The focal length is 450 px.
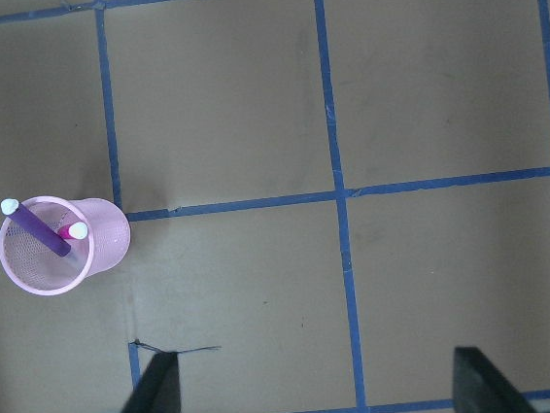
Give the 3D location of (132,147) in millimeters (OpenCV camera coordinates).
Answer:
(-158, -66, 503)

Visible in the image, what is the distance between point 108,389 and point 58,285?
0.166 meters

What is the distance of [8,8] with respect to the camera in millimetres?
505

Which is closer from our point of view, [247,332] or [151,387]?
[151,387]

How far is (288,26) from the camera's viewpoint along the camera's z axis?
49.0cm

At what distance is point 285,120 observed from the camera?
1.618 ft

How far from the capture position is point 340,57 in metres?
0.488

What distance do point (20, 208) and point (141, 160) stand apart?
142mm

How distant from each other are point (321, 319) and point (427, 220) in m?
0.158

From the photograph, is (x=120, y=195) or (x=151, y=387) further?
(x=120, y=195)

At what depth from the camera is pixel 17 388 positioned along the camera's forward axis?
0.519 meters

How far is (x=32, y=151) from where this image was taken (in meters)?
0.509

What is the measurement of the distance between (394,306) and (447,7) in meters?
0.329

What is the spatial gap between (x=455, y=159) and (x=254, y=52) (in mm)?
247

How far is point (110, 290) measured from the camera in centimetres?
51.0

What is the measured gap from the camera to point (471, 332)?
48.9 centimetres

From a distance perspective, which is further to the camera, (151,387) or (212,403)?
(212,403)

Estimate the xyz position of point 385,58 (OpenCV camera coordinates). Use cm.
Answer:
(11.9, -16.0, 48.5)

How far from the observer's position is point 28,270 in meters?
0.427

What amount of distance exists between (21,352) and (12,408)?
67 millimetres

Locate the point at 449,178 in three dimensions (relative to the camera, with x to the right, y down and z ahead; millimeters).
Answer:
(188, -30, 486)
